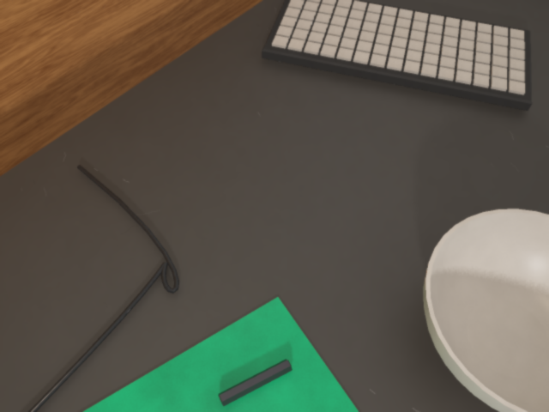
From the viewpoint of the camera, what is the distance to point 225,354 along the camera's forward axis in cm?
40.0

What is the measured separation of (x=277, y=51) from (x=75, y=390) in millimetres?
405

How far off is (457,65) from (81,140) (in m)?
0.41

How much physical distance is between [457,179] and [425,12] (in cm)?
25.1

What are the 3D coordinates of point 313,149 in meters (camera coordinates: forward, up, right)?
(0.525, 0.057, 0.040)

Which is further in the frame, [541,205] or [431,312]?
[541,205]

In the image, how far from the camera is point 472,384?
33.3 cm

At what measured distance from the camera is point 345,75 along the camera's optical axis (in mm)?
590

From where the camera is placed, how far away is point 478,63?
23.04 inches

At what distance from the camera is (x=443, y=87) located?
56.7 centimetres

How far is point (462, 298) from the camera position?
0.43 m

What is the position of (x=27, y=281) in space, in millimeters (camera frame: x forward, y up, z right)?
(434, -63, -208)

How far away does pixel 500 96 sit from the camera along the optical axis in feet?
1.83

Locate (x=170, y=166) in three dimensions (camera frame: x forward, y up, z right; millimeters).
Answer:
(508, 39, -103)

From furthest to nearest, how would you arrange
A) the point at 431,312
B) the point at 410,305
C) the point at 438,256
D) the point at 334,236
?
the point at 334,236 → the point at 410,305 → the point at 438,256 → the point at 431,312

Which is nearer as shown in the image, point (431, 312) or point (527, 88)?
point (431, 312)

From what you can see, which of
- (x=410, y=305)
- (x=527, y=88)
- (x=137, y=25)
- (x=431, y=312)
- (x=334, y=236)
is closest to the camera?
(x=431, y=312)

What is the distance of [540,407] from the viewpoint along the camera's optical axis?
1.205ft

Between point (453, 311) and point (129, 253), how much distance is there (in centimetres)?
27.7

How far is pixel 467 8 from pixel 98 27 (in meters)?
0.50

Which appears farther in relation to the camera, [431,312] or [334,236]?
[334,236]

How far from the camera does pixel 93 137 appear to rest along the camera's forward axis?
0.53 metres

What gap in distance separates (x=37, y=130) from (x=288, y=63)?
385 mm
